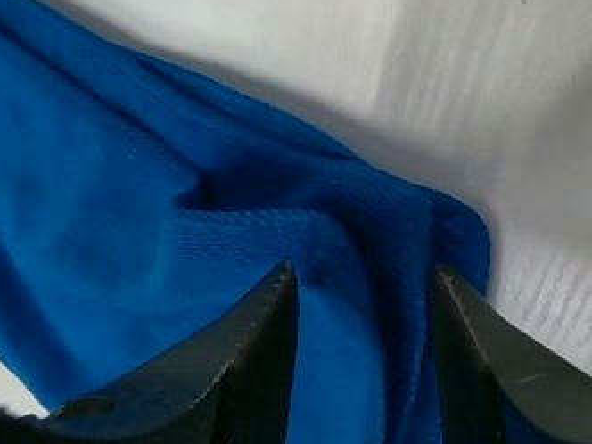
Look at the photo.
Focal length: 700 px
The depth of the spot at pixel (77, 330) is 10 inches.
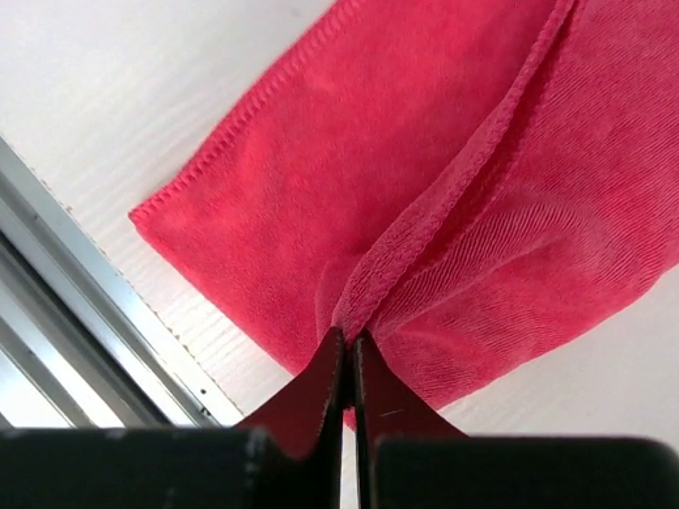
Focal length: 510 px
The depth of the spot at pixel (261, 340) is 8 inches.
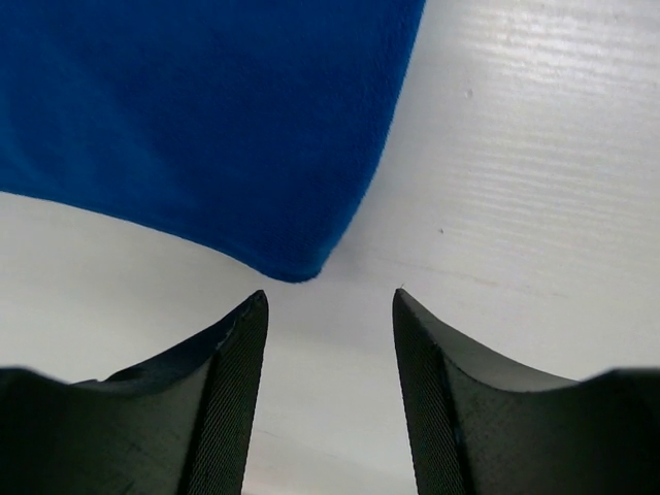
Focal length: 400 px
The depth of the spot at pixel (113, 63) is 6 inches.
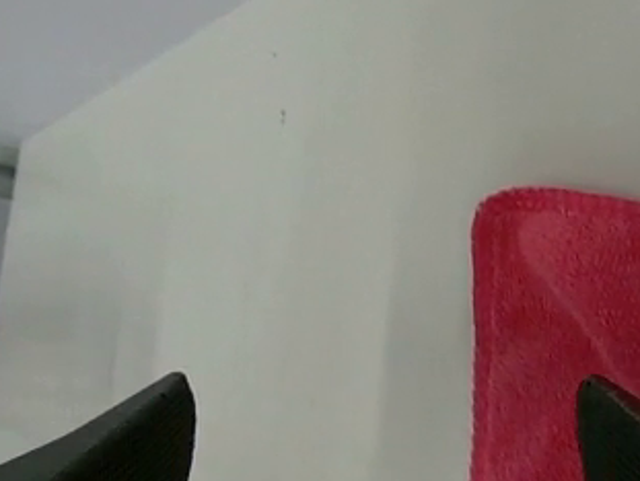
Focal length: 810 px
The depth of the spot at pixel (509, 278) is 8 inches.
